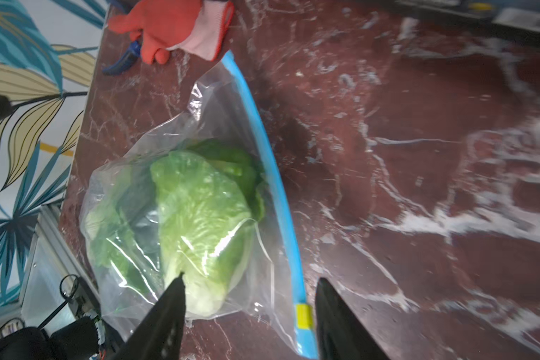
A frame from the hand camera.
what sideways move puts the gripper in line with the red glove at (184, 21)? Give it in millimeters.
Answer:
left 85
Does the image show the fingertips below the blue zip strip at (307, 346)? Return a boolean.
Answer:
false
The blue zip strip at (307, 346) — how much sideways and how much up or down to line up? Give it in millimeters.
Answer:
right 40, then down 96
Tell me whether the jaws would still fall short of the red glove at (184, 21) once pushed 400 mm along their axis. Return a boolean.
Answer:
false
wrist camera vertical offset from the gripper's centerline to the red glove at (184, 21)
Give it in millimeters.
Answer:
up 94
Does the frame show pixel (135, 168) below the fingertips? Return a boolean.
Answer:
false
